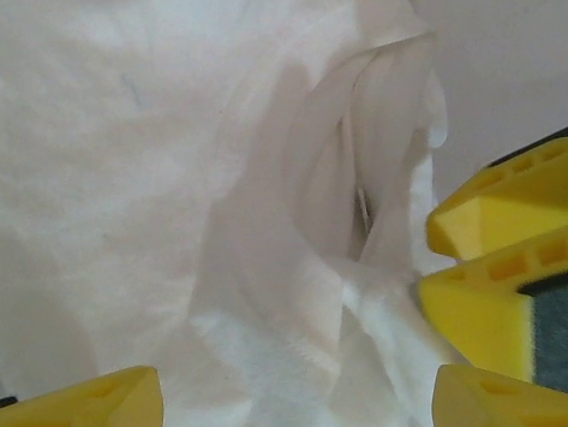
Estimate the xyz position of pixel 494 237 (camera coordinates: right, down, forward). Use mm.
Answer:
(78, 9, 174)

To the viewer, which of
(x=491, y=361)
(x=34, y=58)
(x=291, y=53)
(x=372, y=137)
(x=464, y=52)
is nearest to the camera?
(x=491, y=361)

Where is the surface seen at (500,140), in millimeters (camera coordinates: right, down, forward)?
(142, -48, 306)

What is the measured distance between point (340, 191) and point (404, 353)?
98mm

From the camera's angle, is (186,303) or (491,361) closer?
(491,361)

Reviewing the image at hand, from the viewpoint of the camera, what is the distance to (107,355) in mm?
163

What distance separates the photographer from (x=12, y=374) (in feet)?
0.485

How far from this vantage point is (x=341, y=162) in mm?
231

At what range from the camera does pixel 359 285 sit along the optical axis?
15.2 cm

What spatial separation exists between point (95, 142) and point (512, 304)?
14.4cm

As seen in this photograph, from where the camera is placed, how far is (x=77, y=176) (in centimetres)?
16.8

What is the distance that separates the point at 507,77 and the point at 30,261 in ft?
1.028

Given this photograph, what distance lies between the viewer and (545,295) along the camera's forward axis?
106 mm

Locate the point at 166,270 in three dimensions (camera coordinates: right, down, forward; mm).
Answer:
(-44, 21, 178)

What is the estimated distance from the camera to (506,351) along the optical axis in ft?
0.386

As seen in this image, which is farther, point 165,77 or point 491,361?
point 165,77

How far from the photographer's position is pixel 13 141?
0.523 feet

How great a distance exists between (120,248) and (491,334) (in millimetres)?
125

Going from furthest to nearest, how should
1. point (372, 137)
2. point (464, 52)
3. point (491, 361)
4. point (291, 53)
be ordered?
point (464, 52) → point (372, 137) → point (291, 53) → point (491, 361)

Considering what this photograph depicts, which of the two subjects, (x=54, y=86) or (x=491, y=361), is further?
(x=54, y=86)

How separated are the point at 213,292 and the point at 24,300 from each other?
0.204 feet

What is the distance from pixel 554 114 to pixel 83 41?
33.0 cm

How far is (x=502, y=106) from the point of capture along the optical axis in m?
0.315
